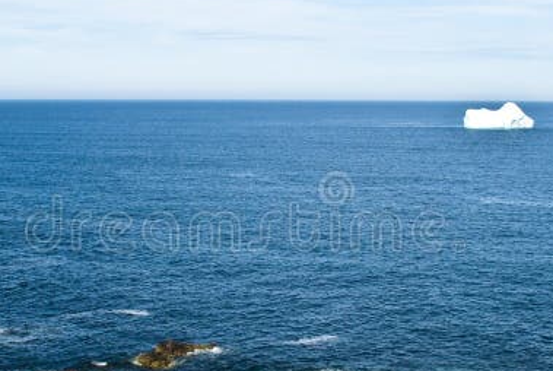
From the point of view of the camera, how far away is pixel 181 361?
65.5 m

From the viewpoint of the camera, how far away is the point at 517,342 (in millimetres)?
69846

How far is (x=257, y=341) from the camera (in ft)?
232

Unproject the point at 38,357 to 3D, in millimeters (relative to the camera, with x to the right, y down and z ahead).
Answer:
(-22215, 16065, 65544)

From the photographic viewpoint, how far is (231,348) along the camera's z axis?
6885 cm

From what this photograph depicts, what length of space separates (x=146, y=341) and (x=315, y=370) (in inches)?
693

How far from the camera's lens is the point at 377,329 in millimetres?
74044

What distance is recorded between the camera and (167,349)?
66.7m

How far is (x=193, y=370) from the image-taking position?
2507 inches

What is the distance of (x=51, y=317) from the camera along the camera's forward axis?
76.0 metres

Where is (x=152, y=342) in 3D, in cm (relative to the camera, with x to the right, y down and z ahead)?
(-1229, 1558, 6995)

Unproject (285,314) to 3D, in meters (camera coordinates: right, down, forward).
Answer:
(0.90, 14.19, 77.97)

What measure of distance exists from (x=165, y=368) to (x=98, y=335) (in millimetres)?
10930

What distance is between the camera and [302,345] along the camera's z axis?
229ft
